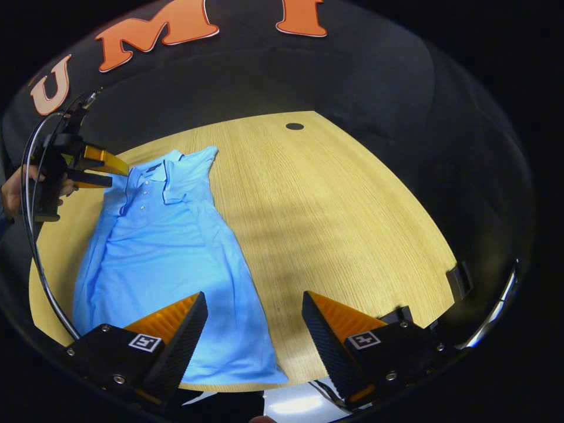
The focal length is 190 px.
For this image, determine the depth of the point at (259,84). The range from the camera to the point at (259,84) is 438 mm.
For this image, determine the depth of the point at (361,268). The range from the camera to the point at (361,268) is 226 mm.
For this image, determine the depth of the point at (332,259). The range from the camera to the point at (332,259) is 235 mm.
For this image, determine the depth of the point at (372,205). The range from the camera to the point at (372,205) is 297 mm.
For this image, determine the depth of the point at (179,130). The range from the camera to the point at (179,130) is 495 mm.
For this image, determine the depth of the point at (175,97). The range from the camera to the point at (175,97) is 383 mm.
